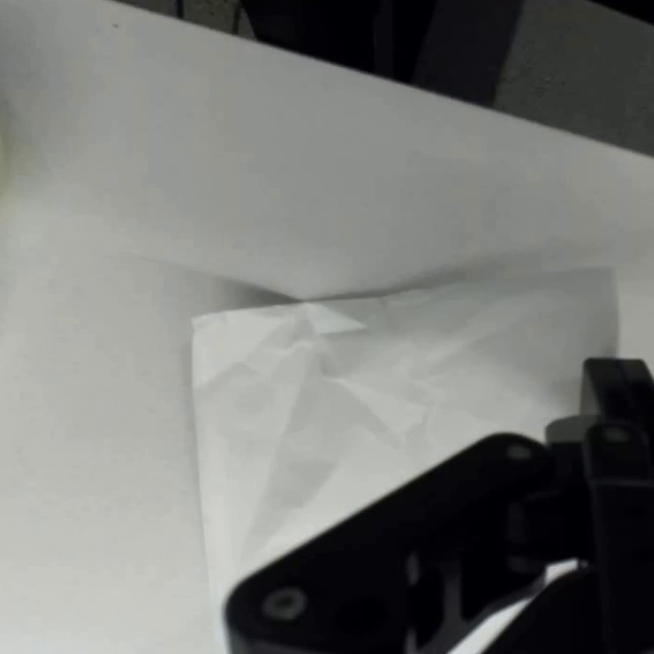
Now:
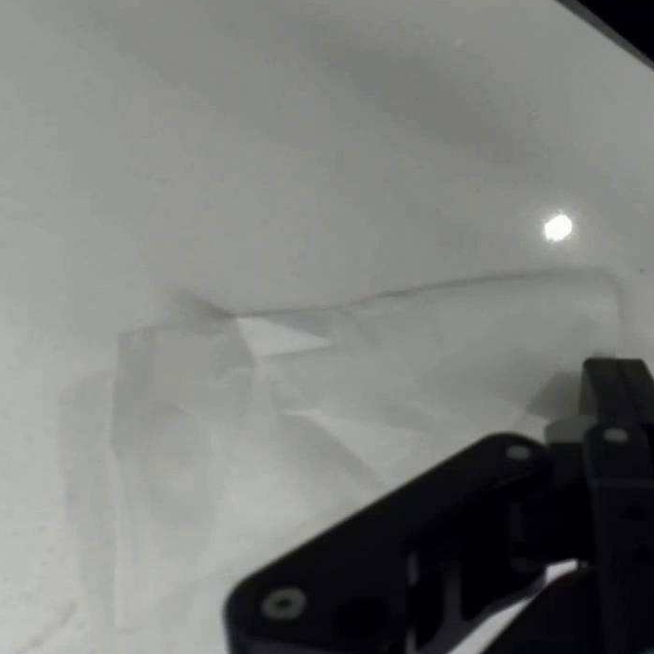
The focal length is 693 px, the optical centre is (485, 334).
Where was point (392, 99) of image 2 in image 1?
[434, 274]
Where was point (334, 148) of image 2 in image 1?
[398, 334]
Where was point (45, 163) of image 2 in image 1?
[197, 419]
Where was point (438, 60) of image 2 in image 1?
[464, 224]
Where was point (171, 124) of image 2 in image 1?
[273, 359]
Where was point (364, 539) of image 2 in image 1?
on the gripper
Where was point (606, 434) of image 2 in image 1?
on the gripper
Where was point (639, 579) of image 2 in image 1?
on the gripper
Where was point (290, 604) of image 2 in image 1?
on the gripper
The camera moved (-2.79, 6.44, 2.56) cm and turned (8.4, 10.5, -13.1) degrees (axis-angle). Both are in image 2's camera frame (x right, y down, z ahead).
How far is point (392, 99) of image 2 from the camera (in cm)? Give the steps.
In image 1: (434, 274)
Lens distortion: small
Without the rotation = (434, 274) rotated by (-8.4, -10.5, 13.1) degrees = (308, 350)
Disparity in y = 350 - 99 = 251 px
Pixels from centre = 350 - 334 = 16 px
Depth = (focal length * move down - pixels from centre * move ahead) / disparity = (693 * 6.44 - 16 * 2.56) / 251 = (4462.92 - 40.96) / 251 = 4421.96 / 251 = 17.6 cm
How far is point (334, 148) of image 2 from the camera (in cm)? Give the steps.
In image 1: (398, 334)
Lens distortion: small
Without the rotation = (398, 334) rotated by (-8.4, -10.5, 13.1) degrees = (254, 402)
Disparity in y = 402 - 148 = 254 px
Pixels from centre = 402 - 334 = 68 px
Depth = (focal length * move down - pixels from centre * move ahead) / disparity = (693 * 6.44 - 68 * 2.56) / 254 = (4462.92 - 174.08) / 254 = 4288.84 / 254 = 16.9 cm
